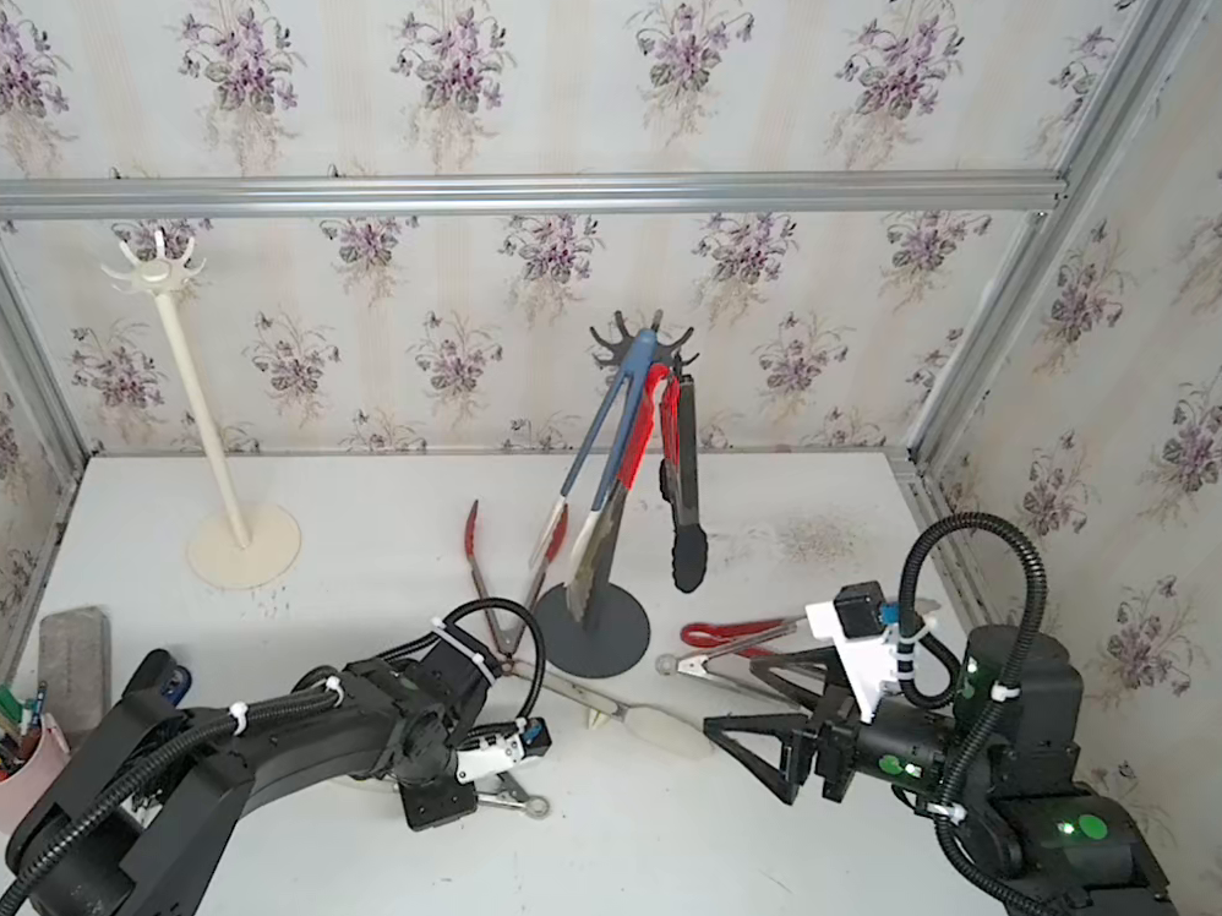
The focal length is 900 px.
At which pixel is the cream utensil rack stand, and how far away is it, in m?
(239, 548), 1.120 m
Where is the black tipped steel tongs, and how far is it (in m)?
(681, 480), 0.804 m
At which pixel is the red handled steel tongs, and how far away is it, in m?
(601, 529), 0.842 m
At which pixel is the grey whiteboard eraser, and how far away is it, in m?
(75, 661), 0.983 m
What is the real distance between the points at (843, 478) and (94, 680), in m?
0.983
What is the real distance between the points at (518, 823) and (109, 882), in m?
0.501
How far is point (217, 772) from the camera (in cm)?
48.3
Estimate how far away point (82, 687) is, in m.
0.968
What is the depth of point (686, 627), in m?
1.038
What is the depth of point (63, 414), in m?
1.192
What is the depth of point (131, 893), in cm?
46.4
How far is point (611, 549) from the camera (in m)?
0.940
